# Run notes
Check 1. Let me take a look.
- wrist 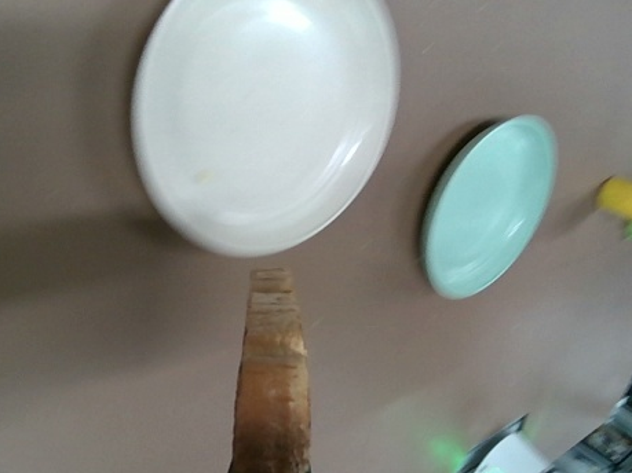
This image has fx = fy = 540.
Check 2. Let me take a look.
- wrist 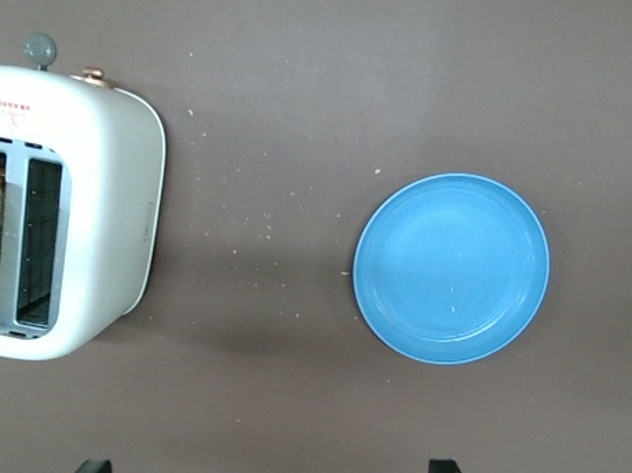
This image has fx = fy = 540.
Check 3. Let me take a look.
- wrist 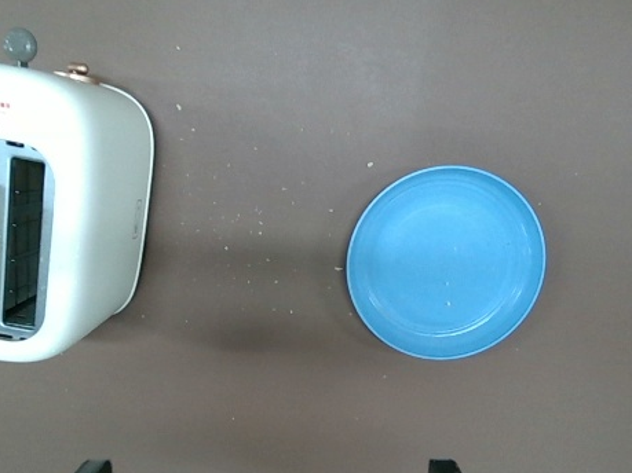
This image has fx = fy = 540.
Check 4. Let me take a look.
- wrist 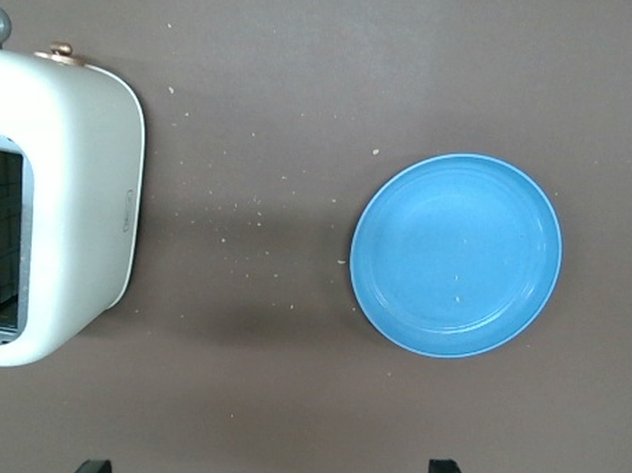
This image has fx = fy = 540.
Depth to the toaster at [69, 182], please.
Approx. 35.8 centimeters
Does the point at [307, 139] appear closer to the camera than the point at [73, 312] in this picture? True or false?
False
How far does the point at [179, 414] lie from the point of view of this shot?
Approx. 56.1 centimeters
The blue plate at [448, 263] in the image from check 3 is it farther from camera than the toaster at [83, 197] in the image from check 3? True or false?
True
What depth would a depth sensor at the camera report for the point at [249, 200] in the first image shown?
Approx. 39.3 centimeters
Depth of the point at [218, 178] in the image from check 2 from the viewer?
Approx. 54.7 centimeters
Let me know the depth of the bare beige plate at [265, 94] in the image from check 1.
Approx. 36.8 centimeters
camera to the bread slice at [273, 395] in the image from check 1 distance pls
Approx. 12.4 centimeters
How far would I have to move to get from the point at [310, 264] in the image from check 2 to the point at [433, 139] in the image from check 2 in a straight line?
Approx. 17.8 centimeters
